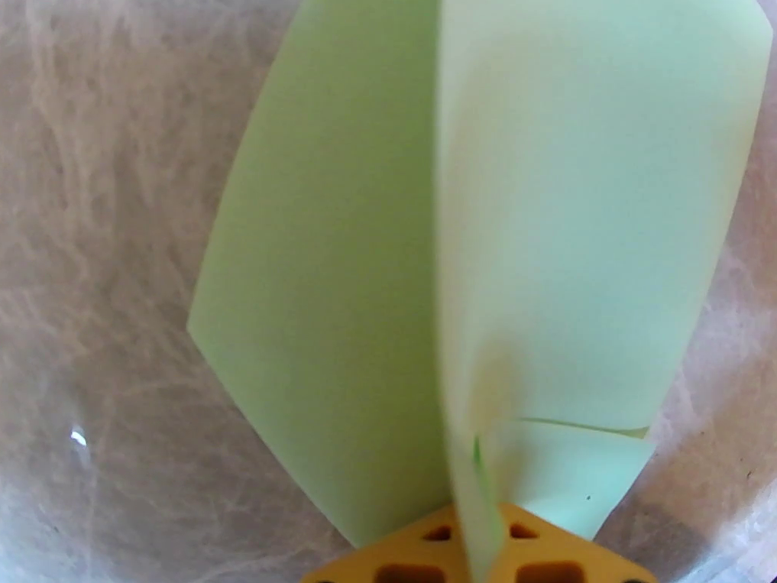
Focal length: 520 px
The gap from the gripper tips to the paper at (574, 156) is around 7cm.
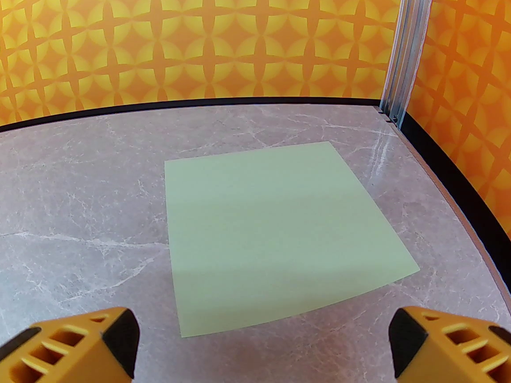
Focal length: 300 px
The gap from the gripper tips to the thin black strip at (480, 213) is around 31cm.
